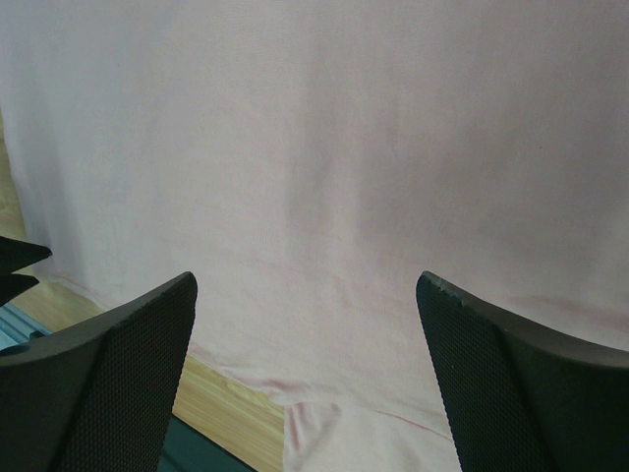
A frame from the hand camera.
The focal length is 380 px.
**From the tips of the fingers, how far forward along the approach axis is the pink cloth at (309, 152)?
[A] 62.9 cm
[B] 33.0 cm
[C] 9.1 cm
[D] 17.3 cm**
[C] 9.1 cm

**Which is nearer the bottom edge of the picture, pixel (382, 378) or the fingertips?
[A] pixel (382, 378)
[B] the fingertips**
[A] pixel (382, 378)

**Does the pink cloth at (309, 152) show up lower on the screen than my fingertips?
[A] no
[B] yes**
[A] no

